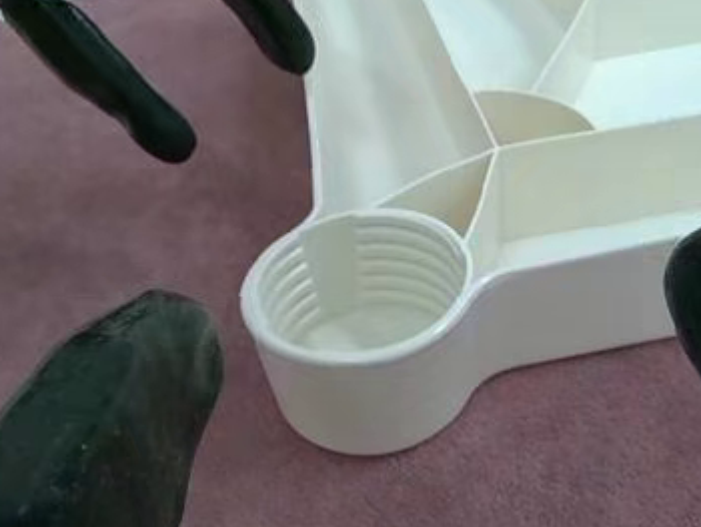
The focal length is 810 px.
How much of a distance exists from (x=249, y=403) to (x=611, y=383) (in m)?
0.10

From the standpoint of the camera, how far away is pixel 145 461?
76 millimetres

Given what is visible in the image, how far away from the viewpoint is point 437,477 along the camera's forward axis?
209 mm

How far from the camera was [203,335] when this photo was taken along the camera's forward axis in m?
0.10

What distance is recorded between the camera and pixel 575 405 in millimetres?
215

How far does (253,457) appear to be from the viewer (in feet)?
0.73

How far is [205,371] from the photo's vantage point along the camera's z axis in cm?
9.6

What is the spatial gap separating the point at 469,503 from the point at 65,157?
270mm

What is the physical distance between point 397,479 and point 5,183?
0.821ft

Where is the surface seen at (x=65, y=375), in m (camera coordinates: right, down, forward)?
(-0.026, 0.010, 0.076)

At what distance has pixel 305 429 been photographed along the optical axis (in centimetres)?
21.5

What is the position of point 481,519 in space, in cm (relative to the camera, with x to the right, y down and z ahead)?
(3.3, 6.3, 19.9)

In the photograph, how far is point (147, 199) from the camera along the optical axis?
1.132 ft

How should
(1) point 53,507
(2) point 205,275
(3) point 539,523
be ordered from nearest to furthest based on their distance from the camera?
(1) point 53,507 → (3) point 539,523 → (2) point 205,275

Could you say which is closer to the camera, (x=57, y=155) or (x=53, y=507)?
(x=53, y=507)

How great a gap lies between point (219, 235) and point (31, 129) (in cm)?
15.5

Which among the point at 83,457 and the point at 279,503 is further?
the point at 279,503
